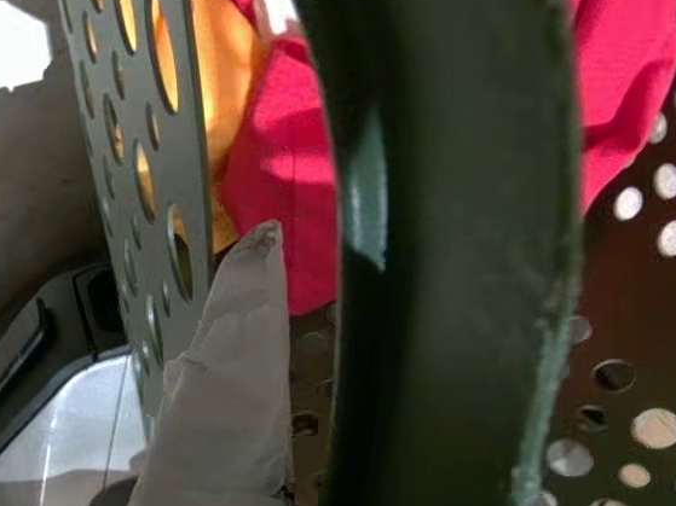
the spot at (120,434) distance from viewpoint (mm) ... 414
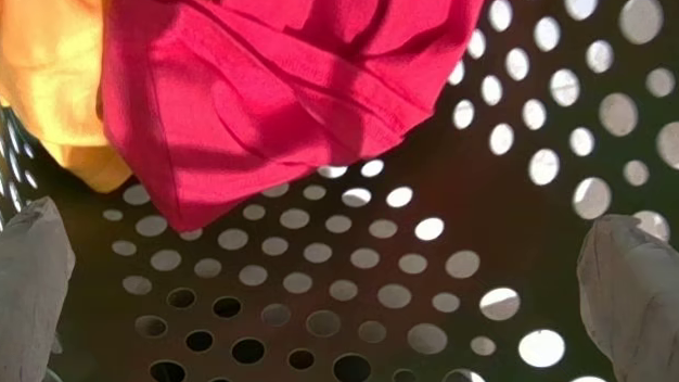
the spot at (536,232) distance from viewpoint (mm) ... 341
